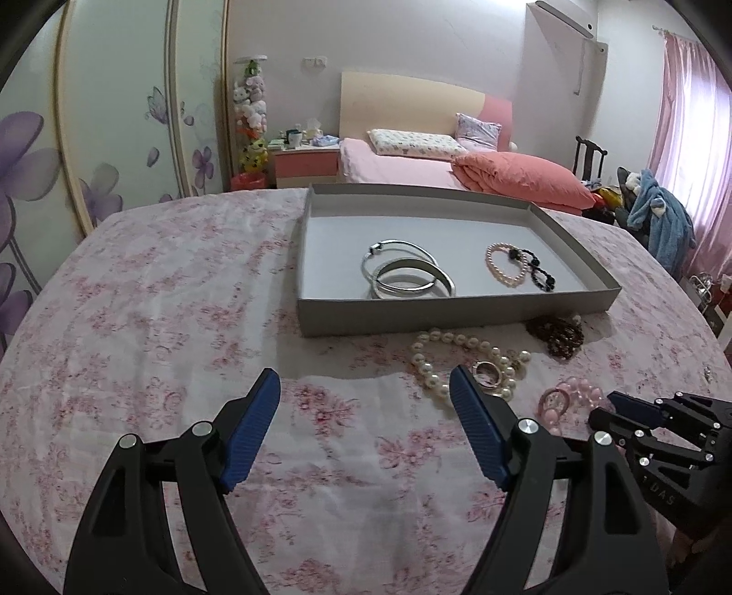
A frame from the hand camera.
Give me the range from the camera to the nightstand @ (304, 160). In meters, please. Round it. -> Roughly 1.74 m.
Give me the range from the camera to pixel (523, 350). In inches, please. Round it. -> Roughly 8 in.
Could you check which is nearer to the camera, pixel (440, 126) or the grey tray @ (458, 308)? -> The grey tray @ (458, 308).
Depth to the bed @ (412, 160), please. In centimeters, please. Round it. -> Roughly 161 cm.
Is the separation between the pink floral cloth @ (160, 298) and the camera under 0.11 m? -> No.
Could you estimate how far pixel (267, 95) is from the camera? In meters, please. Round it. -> Roughly 1.63 m.
